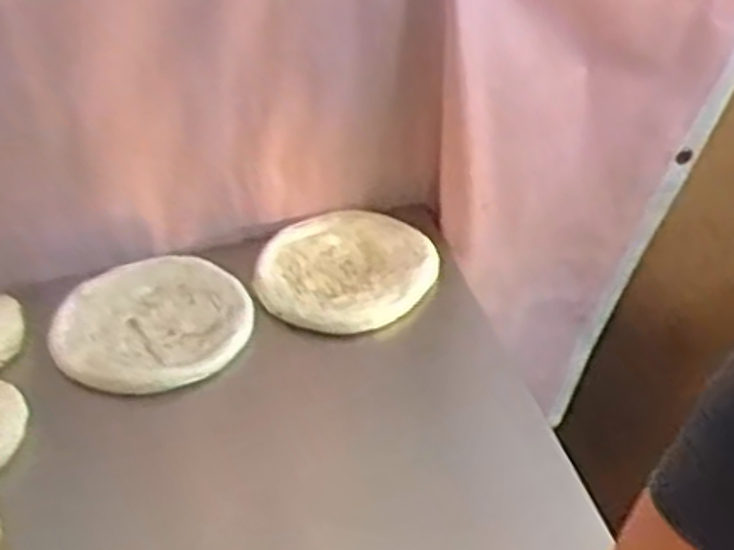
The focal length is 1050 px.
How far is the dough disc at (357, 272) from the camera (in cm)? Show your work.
Edge pixels: (253, 272), (440, 272)
True size ~ 13.5 cm
Apparent size = 440 - 253 = 187 px
Depth = focal length * true size / apparent size = 1050 * 13.5 / 187 = 75.8 cm
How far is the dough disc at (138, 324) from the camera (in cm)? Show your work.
Edge pixels: (49, 352), (253, 301)
True size ~ 14.5 cm
Apparent size = sqrt((253 - 49)**2 + (352 - 301)**2) = 210 px
Depth = focal length * true size / apparent size = 1050 * 14.5 / 210 = 72.5 cm
